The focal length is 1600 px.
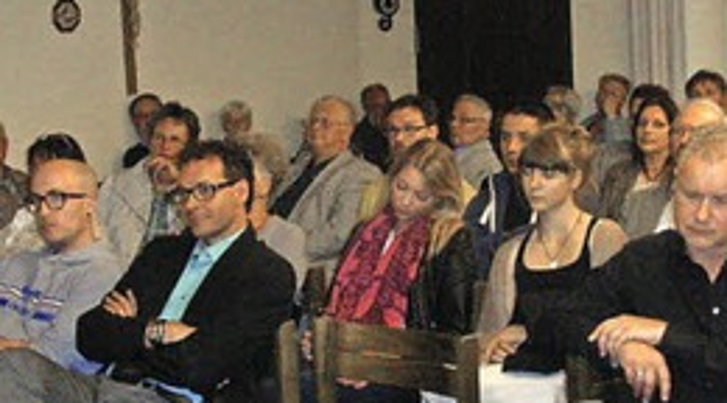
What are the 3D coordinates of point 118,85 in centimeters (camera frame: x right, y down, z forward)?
(-165, -78, 1082)

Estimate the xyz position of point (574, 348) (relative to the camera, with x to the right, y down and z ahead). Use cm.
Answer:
(51, 35, 384)

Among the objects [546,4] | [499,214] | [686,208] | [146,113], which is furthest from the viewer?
[546,4]

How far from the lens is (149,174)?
7.10 metres

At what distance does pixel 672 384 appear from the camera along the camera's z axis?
3698 mm

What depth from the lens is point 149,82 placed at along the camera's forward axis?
11044mm

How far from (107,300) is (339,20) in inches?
328

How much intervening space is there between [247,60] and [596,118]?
2.61m

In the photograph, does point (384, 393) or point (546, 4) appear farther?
point (546, 4)

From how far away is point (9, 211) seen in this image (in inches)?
354

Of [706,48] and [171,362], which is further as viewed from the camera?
[706,48]

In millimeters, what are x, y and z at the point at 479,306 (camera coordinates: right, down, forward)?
(351, 317, 4841)

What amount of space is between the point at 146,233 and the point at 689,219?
3.58 m

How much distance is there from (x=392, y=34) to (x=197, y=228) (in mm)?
8550

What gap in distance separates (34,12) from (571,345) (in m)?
7.11

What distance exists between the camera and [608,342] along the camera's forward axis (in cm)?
362

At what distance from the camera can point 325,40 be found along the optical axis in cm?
1249

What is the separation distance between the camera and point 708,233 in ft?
12.4

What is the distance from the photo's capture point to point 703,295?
381 centimetres

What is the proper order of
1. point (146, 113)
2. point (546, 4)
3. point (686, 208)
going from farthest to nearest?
point (546, 4), point (146, 113), point (686, 208)

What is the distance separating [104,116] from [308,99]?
206 cm

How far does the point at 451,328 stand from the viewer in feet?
16.3

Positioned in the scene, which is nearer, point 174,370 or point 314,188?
point 174,370
